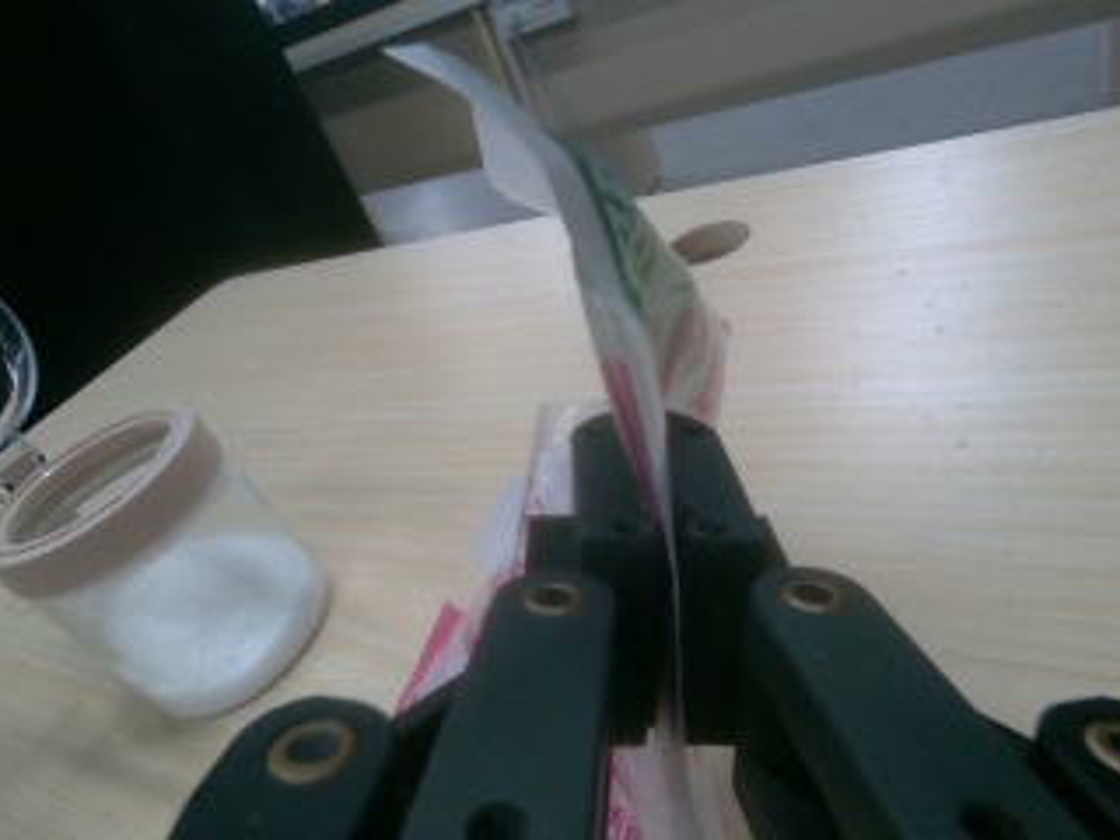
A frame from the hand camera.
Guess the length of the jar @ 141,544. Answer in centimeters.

It's about 11.4 cm long.

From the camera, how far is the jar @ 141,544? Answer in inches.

It's about 9.4 in away.

